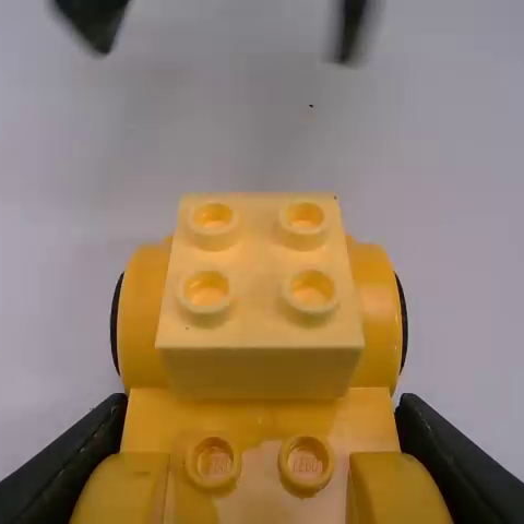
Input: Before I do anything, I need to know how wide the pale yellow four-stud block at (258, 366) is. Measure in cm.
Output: 3.2
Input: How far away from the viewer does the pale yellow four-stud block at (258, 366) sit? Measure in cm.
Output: 6.9
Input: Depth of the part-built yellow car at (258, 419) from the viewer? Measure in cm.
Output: 7.9
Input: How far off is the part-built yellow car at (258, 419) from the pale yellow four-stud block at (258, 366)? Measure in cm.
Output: 1.6
